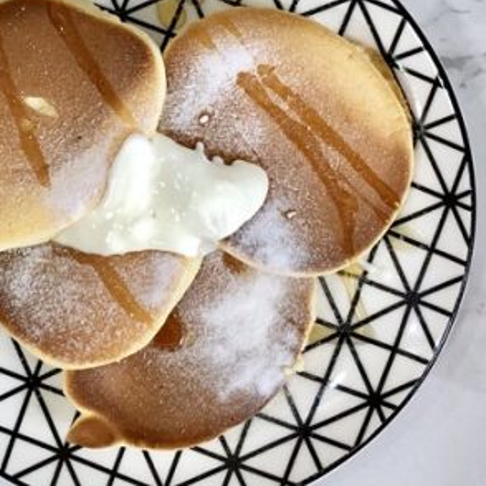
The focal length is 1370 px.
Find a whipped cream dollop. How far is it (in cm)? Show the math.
Location: (167, 200)
Edge pixels: (53, 238), (268, 179)
Size in pixels = √((268 - 53)² + (238 - 179)²) = 223 px
Physical size ≈ 7.6 cm
Distance = focal length × physical size / size in pixels = 1370 × 7.6 / 223 = 46.7 cm
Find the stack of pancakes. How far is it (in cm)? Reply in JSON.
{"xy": [58, 156], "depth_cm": 46.9}
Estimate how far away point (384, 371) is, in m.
0.487
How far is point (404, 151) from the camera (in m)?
0.475
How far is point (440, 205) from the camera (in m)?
0.484
